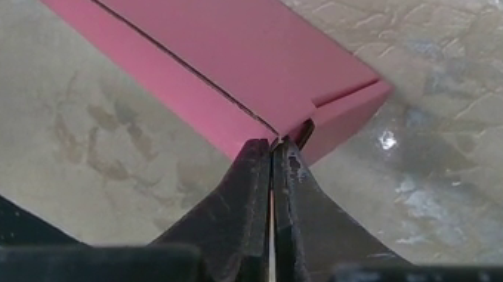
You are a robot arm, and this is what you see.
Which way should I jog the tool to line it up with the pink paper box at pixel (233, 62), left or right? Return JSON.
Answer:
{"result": "left"}
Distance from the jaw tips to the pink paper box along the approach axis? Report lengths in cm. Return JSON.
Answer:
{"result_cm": 2.8}
